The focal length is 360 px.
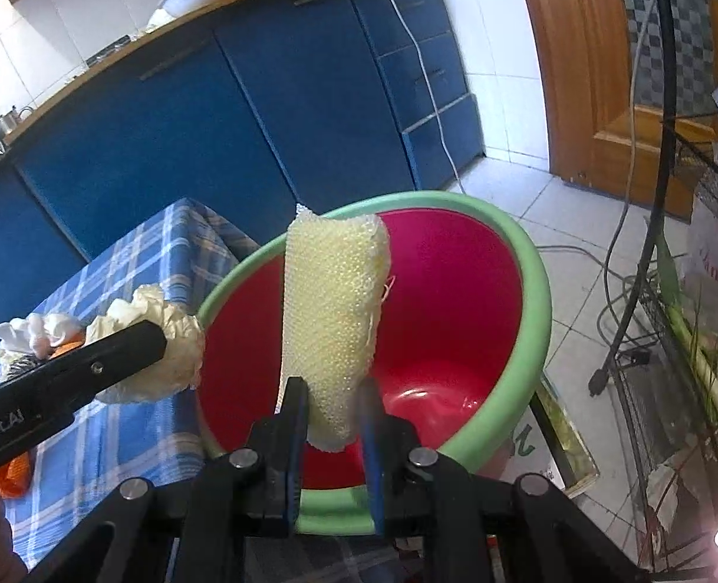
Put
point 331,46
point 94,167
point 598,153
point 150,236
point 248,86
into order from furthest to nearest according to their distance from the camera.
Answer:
1. point 598,153
2. point 331,46
3. point 248,86
4. point 94,167
5. point 150,236

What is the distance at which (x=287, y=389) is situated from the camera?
0.356 ft

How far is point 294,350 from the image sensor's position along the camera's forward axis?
0.121 m

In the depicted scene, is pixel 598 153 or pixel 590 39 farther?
pixel 598 153

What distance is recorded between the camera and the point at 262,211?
80.6cm

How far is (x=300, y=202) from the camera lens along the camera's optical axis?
0.871 metres

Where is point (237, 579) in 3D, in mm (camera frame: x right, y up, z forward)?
(-20, -51, 46)

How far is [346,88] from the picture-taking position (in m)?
0.811

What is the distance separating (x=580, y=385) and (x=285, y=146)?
32.52 inches

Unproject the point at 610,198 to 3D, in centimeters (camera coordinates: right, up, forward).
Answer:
(80.7, 29.4, 92.3)

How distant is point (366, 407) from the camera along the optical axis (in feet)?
0.338

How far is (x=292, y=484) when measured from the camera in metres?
0.070

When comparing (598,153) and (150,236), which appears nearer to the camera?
(150,236)

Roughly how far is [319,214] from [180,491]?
35.08 inches

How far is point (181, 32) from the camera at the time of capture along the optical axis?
0.505m

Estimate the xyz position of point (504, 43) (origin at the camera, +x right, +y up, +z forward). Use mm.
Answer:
(475, 776, 876)

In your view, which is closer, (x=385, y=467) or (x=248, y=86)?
(x=385, y=467)

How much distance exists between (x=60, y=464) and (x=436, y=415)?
0.373 meters

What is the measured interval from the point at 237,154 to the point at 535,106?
94.7 centimetres

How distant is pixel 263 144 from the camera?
73.8 centimetres

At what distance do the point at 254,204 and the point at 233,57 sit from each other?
1.127 ft

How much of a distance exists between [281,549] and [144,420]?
11.2 centimetres

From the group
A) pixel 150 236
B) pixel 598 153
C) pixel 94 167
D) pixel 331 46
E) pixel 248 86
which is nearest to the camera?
pixel 150 236
